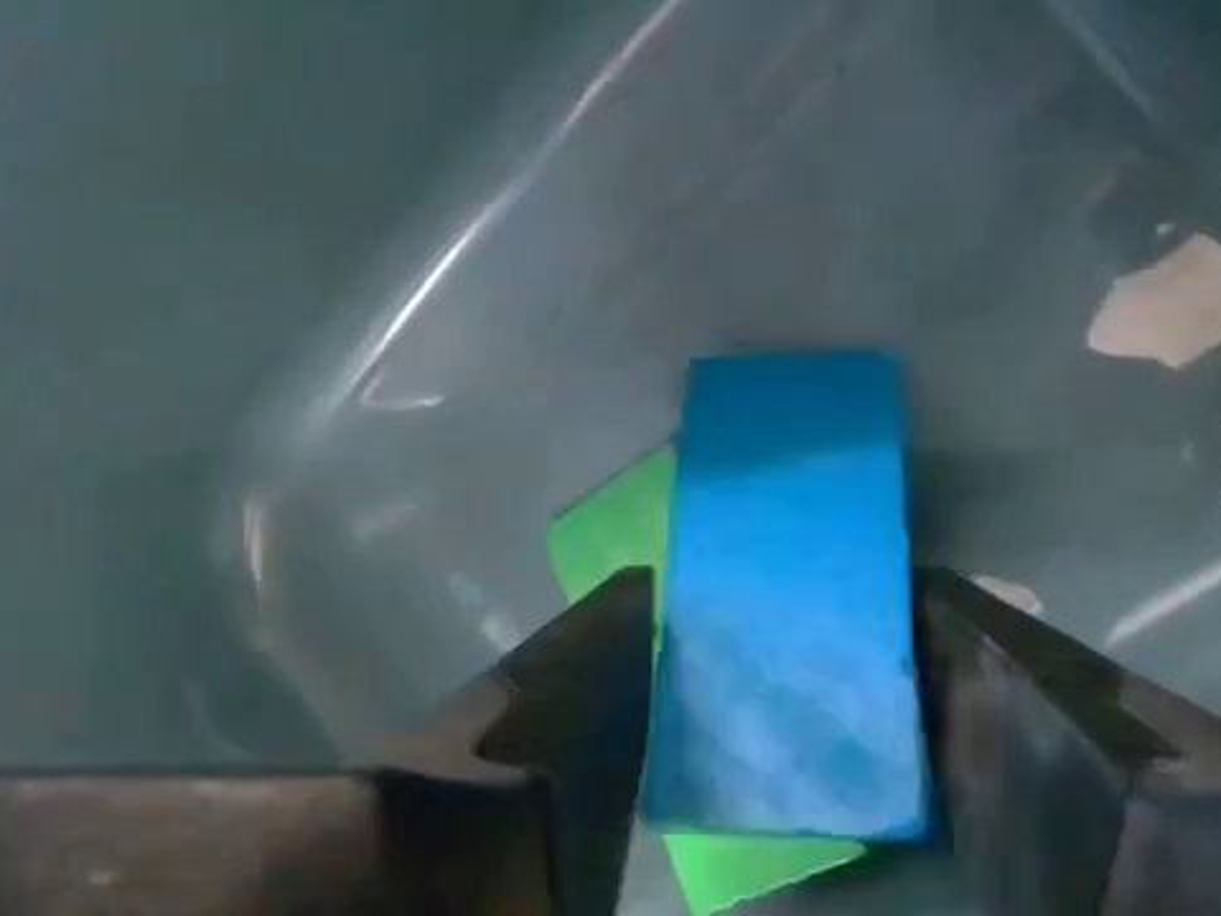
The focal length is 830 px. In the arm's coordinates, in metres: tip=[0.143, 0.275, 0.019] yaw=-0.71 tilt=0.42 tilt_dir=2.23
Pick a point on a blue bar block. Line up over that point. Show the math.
Blue bar block: pixel (784, 586)
Going straight down, the gripper lands at: (791, 609)
Error right in the image ~ 0.003 m
Error up in the image ~ 0.008 m
Image right, in the arm's axes = (cos(yaw), sin(yaw)) = (cos(-0.71), sin(-0.71)) = (0.758, -0.652)
Image up, in the arm's axes = (-sin(yaw), cos(yaw)) = (0.652, 0.758)
Move = error right * image right + error up * image up = 0.003 * (0.758, -0.652) + 0.008 * (0.652, 0.758) = (0.007, 0.004) m
Goal = tip + move = (0.143, 0.275) + (0.007, 0.004) = (0.150, 0.279) m
Length of the move = sqrt(0.007**2 + 0.004**2) = 0.008 m
Lined up before the move (within 0.02 m)? 0.008 < 0.02, so yes
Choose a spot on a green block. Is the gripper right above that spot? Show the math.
Green block: pixel (621, 520)
Going straight down, the gripper lands at: (791, 609)
Error right in the image ~ -0.032 m
Error up in the image ~ 0.005 m
Image right, in the arm's axes = (cos(yaw), sin(yaw)) = (cos(-0.71), sin(-0.71)) = (0.758, -0.652)
Image up, in the arm's axes = (-sin(yaw), cos(yaw)) = (0.652, 0.758)
Move = error right * image right + error up * image up = -0.032 * (0.758, -0.652) + 0.005 * (0.652, 0.758) = (-0.021, 0.025) m
Goal = tip + move = (0.143, 0.275) + (-0.021, 0.025) = (0.122, 0.300) m
Length of the move = sqrt((-0.021)**2 + 0.025**2) = 0.033 m
Lined up (within 0.02 m)? 0.033 >= 0.02, so no
